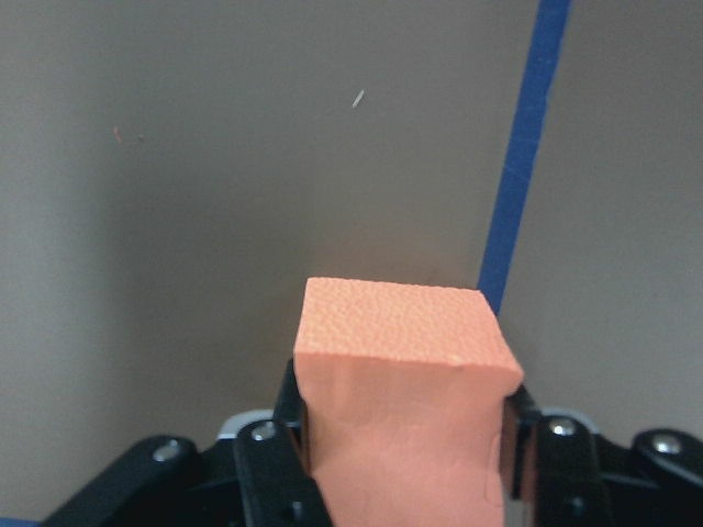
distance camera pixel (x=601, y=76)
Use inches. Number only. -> 6
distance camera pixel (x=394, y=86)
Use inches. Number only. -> 6
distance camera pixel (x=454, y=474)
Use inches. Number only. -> 5
